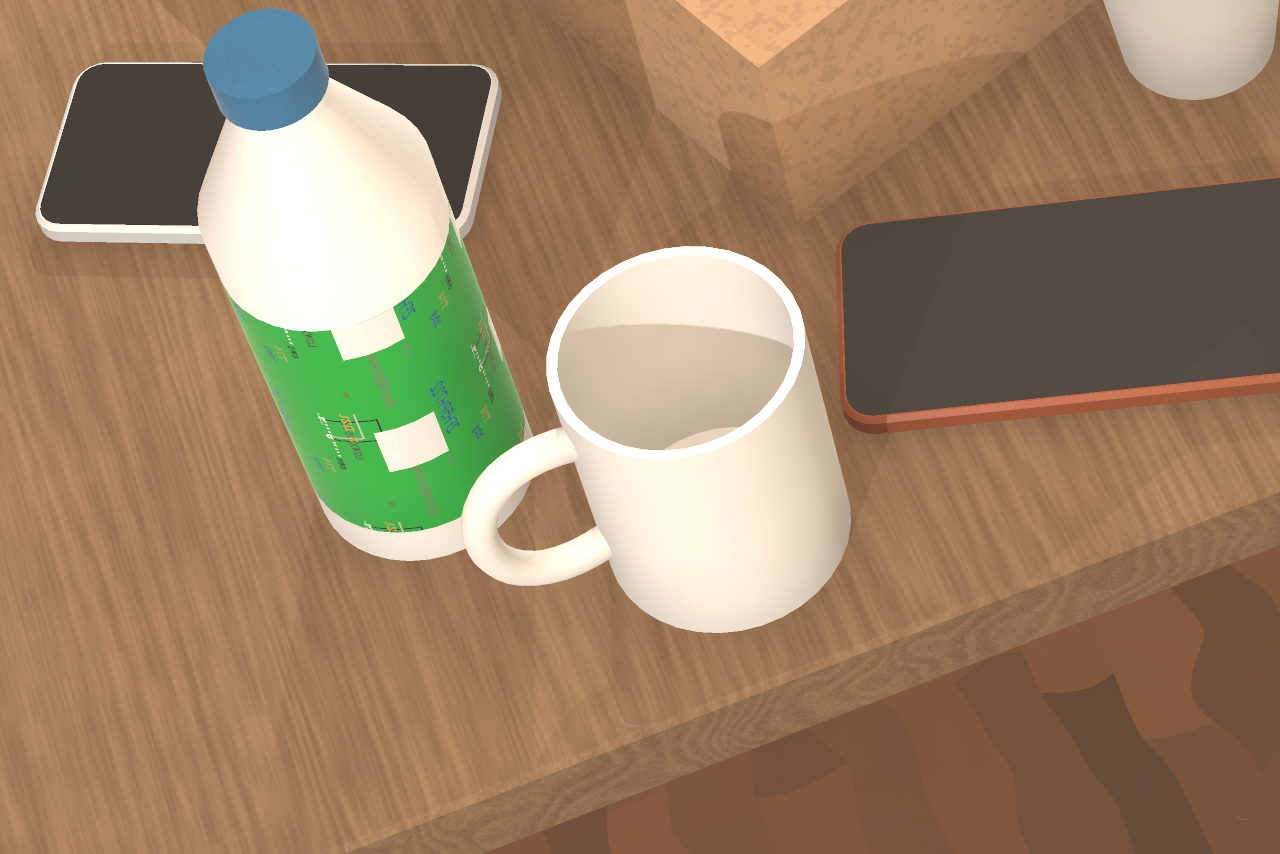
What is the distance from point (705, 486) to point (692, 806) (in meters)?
1.020

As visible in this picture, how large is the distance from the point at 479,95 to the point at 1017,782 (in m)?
0.881

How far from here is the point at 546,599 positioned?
1.158 m

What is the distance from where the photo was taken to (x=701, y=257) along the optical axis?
43.69 inches

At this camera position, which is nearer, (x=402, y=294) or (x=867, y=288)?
(x=402, y=294)

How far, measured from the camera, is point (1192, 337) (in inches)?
45.63

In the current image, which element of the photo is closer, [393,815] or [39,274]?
[393,815]

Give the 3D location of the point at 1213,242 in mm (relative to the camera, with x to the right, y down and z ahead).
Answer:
(166, -53, 1177)

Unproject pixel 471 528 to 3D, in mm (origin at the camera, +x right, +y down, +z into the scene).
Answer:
(-46, 28, 1104)

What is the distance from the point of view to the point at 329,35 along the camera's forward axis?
129.9 cm

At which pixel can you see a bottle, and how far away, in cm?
[353,292], 107.3 cm

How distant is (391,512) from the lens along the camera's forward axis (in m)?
1.154

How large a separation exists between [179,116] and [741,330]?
0.237 meters

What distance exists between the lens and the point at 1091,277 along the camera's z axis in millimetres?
1178

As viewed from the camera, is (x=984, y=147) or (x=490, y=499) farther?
(x=984, y=147)

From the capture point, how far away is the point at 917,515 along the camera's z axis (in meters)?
1.151

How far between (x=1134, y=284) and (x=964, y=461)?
0.073m

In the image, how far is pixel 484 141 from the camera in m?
1.252
